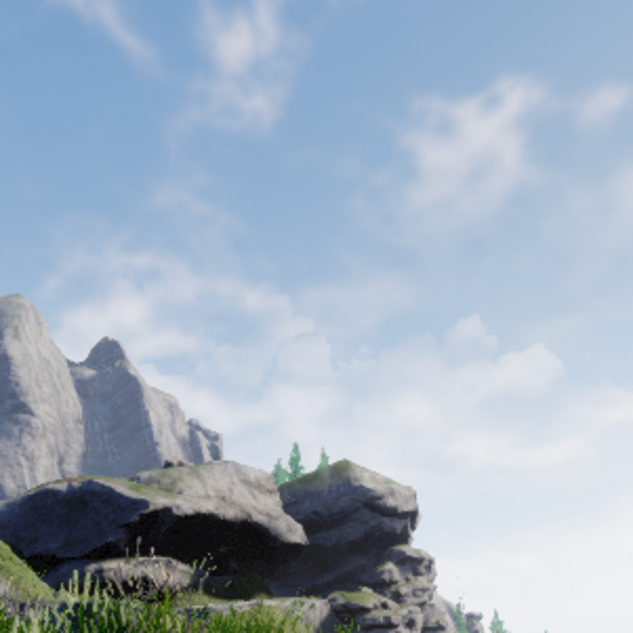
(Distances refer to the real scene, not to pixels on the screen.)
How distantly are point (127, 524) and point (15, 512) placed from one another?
368 inches

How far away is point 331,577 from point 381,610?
7424mm

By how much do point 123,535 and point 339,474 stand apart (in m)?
28.3

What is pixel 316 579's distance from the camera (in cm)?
6742

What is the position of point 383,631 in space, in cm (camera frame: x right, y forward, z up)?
(652, 6018, -3092)

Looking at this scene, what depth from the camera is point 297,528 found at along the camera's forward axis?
61.4m

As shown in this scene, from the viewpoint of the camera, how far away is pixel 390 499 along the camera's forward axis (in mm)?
69896

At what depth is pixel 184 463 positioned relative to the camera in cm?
6369

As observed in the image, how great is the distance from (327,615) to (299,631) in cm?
5235

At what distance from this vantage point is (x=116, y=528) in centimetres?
4937

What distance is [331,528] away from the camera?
223 ft

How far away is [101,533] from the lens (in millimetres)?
48996

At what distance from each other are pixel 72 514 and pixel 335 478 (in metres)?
28.8

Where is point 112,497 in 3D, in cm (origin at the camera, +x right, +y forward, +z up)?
(-1521, 5110, -1456)

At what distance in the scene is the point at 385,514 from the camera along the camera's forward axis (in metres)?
69.1

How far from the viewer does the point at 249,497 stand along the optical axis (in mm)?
60164

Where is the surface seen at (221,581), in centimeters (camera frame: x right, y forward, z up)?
(-823, 5806, -2445)
